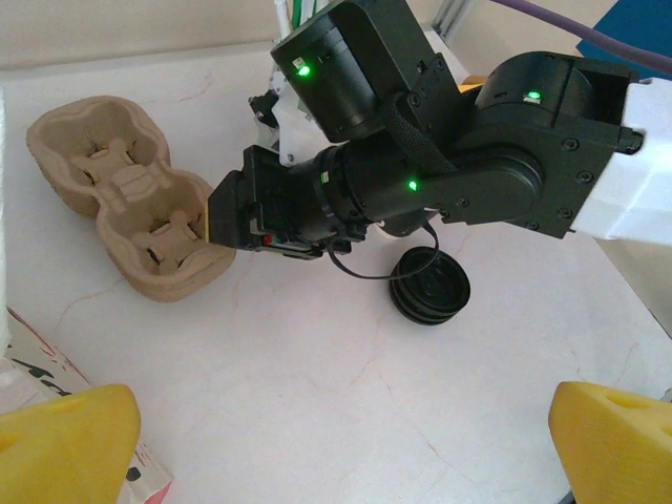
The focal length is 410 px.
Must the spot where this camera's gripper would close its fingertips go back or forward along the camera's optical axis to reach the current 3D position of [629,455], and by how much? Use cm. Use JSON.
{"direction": "back", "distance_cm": 2.4}

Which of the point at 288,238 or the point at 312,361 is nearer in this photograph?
the point at 288,238

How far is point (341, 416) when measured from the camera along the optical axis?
422mm

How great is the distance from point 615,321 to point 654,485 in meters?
0.634

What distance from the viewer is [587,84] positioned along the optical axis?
0.636ft

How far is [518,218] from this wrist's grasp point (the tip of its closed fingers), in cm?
15.3

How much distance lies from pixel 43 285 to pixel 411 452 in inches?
15.85

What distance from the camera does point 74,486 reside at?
0.074 meters

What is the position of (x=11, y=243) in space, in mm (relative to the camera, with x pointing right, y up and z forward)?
(-322, 8, 404)

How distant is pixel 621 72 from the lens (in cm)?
19.1

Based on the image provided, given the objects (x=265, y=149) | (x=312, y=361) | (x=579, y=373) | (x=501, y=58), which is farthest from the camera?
(x=501, y=58)

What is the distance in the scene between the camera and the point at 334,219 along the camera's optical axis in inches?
10.57

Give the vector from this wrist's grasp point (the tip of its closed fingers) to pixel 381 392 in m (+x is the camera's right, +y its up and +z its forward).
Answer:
(0.047, -0.117, 0.352)

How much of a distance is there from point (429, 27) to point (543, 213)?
2.452 ft

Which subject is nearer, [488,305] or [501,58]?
[488,305]

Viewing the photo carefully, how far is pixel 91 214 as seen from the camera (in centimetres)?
39.8

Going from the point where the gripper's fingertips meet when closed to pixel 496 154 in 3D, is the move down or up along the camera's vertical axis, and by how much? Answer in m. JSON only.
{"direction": "up", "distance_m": 0.078}

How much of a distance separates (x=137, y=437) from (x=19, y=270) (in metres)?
0.398

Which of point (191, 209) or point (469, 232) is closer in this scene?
point (191, 209)

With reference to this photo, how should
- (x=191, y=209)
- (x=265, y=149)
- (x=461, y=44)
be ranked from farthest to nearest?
(x=461, y=44) → (x=191, y=209) → (x=265, y=149)

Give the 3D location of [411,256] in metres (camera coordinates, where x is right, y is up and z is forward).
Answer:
(0.087, -0.006, 0.485)

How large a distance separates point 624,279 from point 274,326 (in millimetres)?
545

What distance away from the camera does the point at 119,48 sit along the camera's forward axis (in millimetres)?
553

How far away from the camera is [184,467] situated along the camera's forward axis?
1.194 feet

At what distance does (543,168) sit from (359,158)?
4.02 inches

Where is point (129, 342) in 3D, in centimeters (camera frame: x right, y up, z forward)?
(-20.0, -8.8, 39.6)

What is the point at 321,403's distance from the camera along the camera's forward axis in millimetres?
422
